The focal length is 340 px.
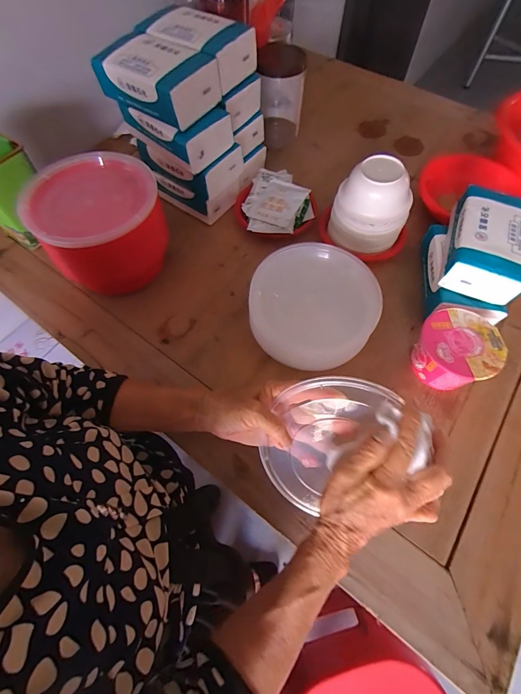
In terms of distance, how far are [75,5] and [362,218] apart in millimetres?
900

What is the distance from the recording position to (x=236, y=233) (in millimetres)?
581

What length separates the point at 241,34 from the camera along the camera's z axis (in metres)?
0.455

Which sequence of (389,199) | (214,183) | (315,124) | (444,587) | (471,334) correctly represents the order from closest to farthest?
(444,587), (471,334), (389,199), (214,183), (315,124)

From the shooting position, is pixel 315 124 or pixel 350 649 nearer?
pixel 350 649

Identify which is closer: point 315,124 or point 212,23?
point 212,23

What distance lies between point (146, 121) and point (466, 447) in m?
0.627

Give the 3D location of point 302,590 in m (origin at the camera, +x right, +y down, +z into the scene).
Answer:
(0.034, 0.200, 0.291)

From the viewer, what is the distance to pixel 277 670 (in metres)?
0.278

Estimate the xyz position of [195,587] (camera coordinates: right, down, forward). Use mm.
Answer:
(-72, 261, 383)

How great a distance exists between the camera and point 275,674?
0.278 m

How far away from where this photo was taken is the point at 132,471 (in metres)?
0.347

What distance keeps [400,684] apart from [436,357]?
0.546 meters

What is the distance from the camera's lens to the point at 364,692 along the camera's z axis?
573 millimetres

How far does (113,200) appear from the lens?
0.460 m

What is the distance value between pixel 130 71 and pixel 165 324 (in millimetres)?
342

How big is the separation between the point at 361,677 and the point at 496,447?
0.452 meters

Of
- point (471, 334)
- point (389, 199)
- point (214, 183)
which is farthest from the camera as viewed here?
point (214, 183)

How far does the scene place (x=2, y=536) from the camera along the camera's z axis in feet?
0.638

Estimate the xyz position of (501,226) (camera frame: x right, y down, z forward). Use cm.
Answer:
(32.1, -16.2, 45.2)

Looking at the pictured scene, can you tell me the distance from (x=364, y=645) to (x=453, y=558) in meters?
0.393

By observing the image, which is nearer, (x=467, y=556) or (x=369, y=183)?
(x=467, y=556)

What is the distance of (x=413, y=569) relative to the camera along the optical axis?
377 millimetres
